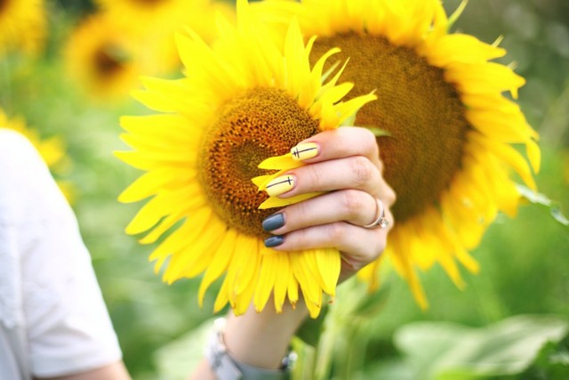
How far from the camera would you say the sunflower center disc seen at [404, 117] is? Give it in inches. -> 21.8
